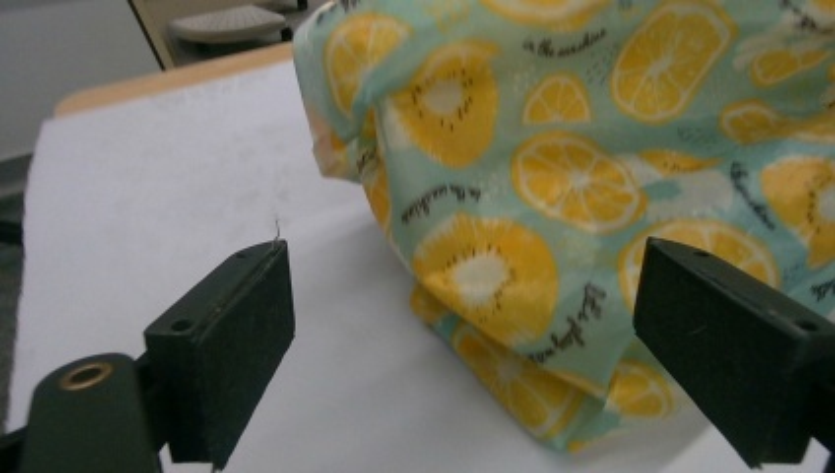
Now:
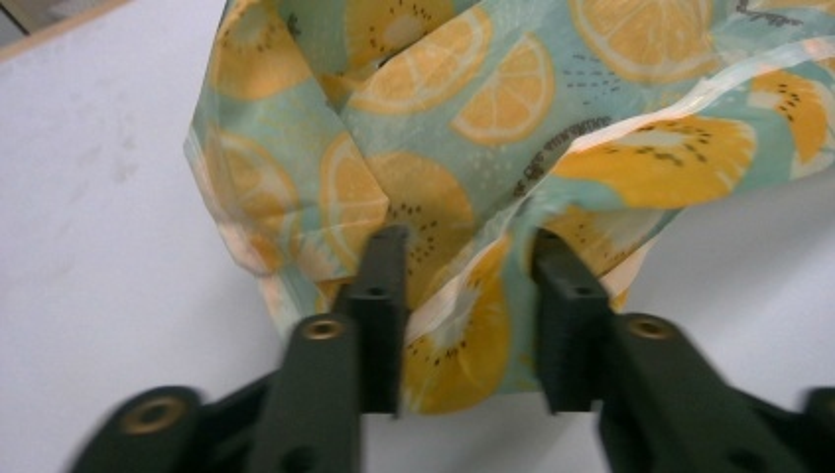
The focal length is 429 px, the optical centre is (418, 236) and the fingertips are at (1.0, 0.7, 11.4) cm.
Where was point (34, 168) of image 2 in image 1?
[197, 198]
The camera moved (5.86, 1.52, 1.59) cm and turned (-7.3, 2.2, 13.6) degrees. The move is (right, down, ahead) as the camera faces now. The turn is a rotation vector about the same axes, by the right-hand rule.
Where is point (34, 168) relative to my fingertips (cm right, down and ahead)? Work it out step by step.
In image 1: (197, 198)
Lens distortion: small
With the camera's turn undone = (197, 198) rotated by (7.3, -2.2, -13.6) degrees = (164, 198)
Disparity in x = 164 - 34 = 130 px
Pixels from centre = 164 - 418 = -254 px
Depth = (focal length · move right - pixels from centre · move ahead) / disparity = (429 · 5.86 - (-254) · 1.59) / 130 = (2513.94 - (-403.86)) / 130 = 2917.8 / 130 = 22.4 cm
Right of the camera ≈ -20.3 cm
Down from the camera ≈ -3.6 cm
Offset = (right, down, depth) - fingertips = (-20.3, -3.6, 22.4) - (1.0, 0.7, 11.4) = (-21.3, -4.3, 11.0) cm
Between the fingers? no
